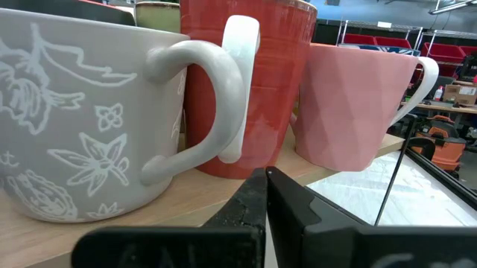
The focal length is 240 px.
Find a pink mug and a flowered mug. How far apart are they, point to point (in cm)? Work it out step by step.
Pink mug: pixel (355, 81), depth ≈ 17.6 cm
Flowered mug: pixel (93, 73), depth ≈ 8.7 cm
Gap in the image plane ≈ 13.9 cm
Depth gap = 17.6 - 8.7 = 8.9 cm
Distance = √(gap in the image plane² + depth gap²) = √(13.9² + 8.9²) = 16.5 cm
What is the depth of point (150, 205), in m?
0.133
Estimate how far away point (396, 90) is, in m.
0.180
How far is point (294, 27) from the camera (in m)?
0.140
